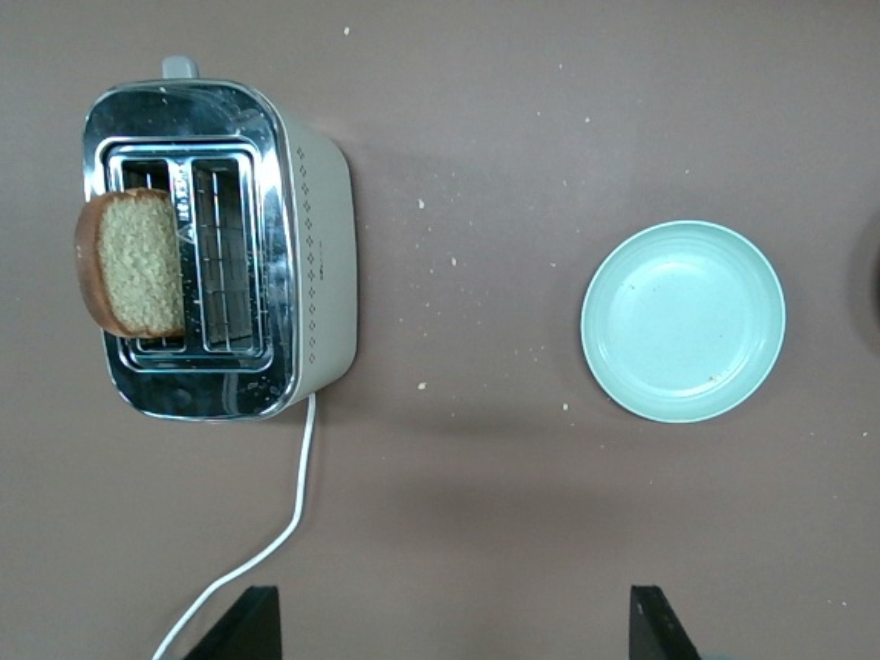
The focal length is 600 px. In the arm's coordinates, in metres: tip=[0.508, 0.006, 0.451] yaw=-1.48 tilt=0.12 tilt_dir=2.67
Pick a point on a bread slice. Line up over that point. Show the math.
Bread slice: pixel (127, 248)
Where the gripper would land: (514, 348)
Error right in the image: about -0.261 m
Error up in the image: about 0.105 m
Image right, in the arm's axes = (cos(yaw), sin(yaw)) = (cos(-1.48), sin(-1.48)) = (0.091, -0.996)
Image up, in the arm's axes = (-sin(yaw), cos(yaw)) = (0.996, 0.091)
Move = error right * image right + error up * image up = -0.261 * (0.091, -0.996) + 0.105 * (0.996, 0.091) = (0.081, 0.270) m
Target = tip + move = (0.508, 0.006) + (0.081, 0.270) = (0.589, 0.276) m
Distance to move = sqrt(0.081^2 + 0.270^2) = 0.282 m
Lined up before moving (within 0.02 m)? 0.282 >= 0.02, so no
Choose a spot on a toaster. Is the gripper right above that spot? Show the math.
Toaster: pixel (256, 184)
Where the gripper would land: (514, 348)
Error right in the image: about -0.176 m
Error up in the image: about 0.149 m
Image right, in the arm's axes = (cos(yaw), sin(yaw)) = (cos(-1.48), sin(-1.48)) = (0.091, -0.996)
Image up, in the arm's axes = (-sin(yaw), cos(yaw)) = (0.996, 0.091)
Move = error right * image right + error up * image up = -0.176 * (0.091, -0.996) + 0.149 * (0.996, 0.091) = (0.132, 0.189) m
Target = tip + move = (0.508, 0.006) + (0.132, 0.189) = (0.640, 0.195) m
Distance to move = sqrt(0.132^2 + 0.189^2) = 0.231 m
Lined up (within 0.02 m)? 0.231 >= 0.02, so no
